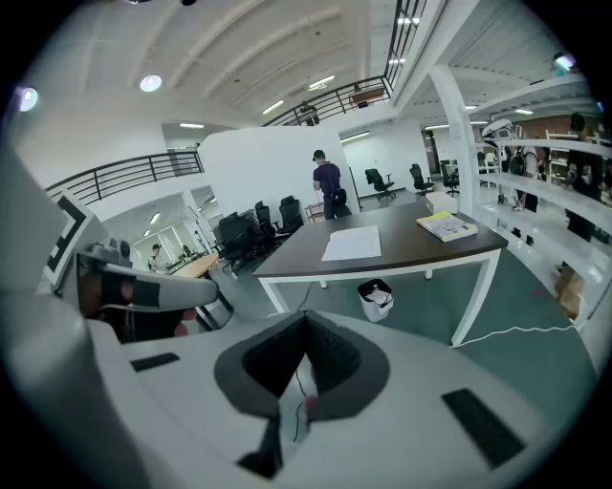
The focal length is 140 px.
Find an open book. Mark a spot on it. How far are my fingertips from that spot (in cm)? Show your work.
Where the fingertips would meet: at (296, 310), depth ≈ 10.7 cm
Open book: at (351, 243), depth ≈ 72.3 cm
Forward = object depth − fingertip depth = 72.3 − 10.7 = 61.6 cm
Right of the fingertips ≈ 24.1 cm
Down from the fingertips ≈ -5.1 cm
Straight-line distance = √(forward² + right² + down²) = √(61.6² + 24.1² + (-5.1)²) = 66.3 cm
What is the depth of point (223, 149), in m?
3.393
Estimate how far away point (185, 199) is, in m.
3.382
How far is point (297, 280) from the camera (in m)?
0.681
